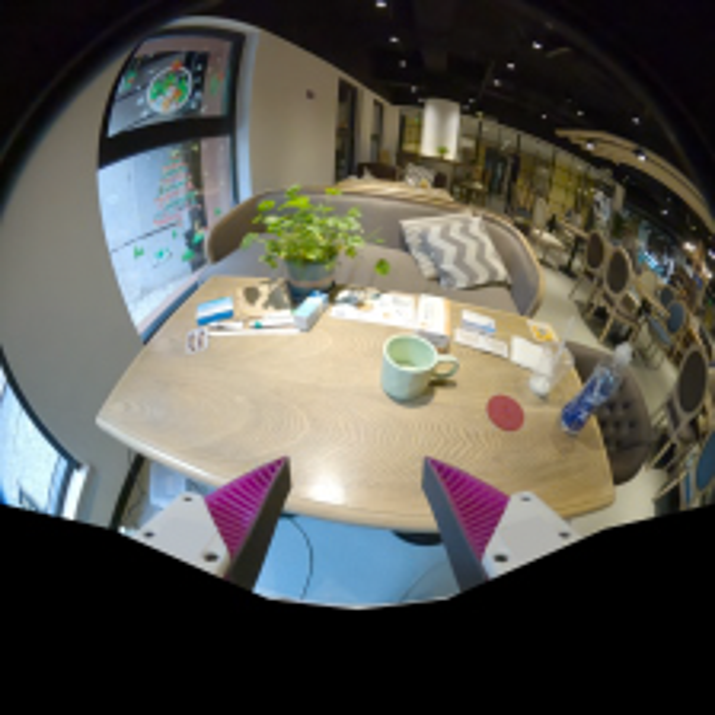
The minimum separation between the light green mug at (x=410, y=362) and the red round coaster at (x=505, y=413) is 3.6 inches.
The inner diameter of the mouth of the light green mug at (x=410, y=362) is 3.6 inches.
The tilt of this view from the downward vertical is 46°.
